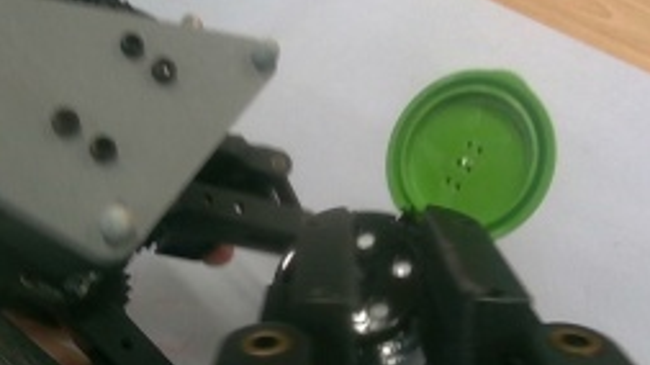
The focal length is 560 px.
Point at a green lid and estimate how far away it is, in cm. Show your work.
Pixel: (471, 160)
Edge pixels: (395, 123), (550, 169)
Size in pixels = √((550 − 395)² + (169 − 123)²) = 162 px
Actual size ≈ 3.7 cm
Distance = focal length × actual size / size in pixels = 560 × 3.7 / 162 = 12.8 cm
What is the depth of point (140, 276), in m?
0.262
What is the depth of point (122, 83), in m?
0.101
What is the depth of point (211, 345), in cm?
23.5
